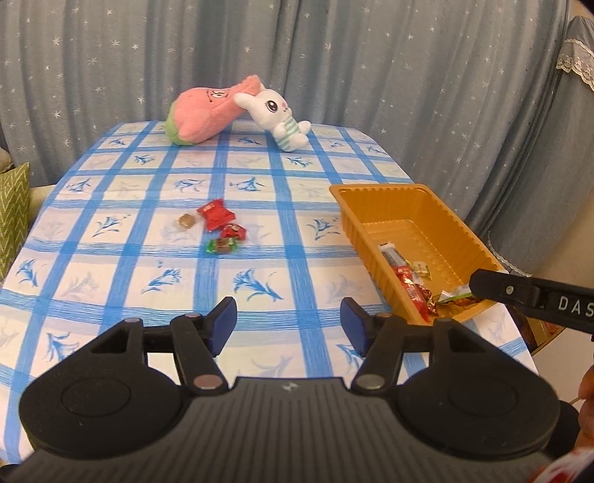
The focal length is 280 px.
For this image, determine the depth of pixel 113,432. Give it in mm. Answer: roughly 37 mm
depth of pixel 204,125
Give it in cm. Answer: roughly 53.3 cm
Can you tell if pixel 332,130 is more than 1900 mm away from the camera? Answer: no
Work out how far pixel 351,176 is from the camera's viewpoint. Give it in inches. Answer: roughly 22.7 in
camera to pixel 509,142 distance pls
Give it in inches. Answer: roughly 37.6 in
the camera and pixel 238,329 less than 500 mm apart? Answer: yes
